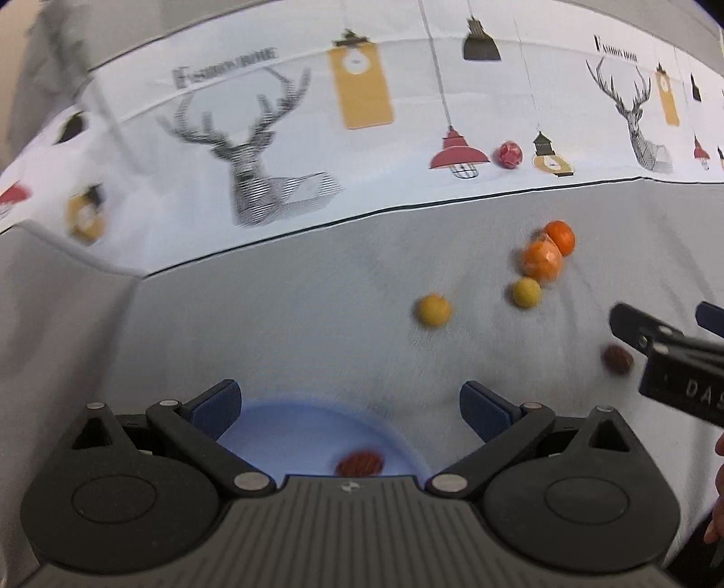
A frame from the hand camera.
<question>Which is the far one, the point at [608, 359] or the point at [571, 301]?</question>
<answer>point at [571, 301]</answer>
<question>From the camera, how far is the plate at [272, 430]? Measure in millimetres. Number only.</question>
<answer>225</answer>
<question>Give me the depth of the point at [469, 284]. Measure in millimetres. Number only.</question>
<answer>293</answer>
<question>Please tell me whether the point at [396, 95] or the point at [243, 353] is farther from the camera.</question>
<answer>point at [396, 95]</answer>
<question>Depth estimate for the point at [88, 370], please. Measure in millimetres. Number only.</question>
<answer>232</answer>
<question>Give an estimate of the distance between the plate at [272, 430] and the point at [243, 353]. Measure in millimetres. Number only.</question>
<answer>80</answer>
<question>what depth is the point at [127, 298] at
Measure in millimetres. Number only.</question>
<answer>305</answer>
